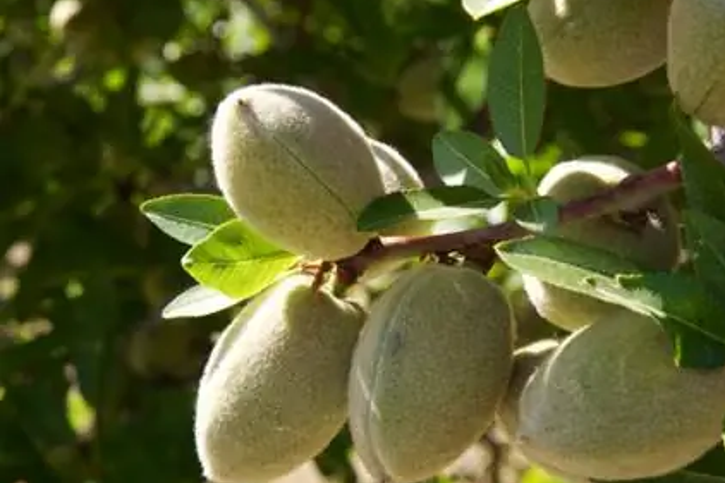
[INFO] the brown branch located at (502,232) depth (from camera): 45.9cm
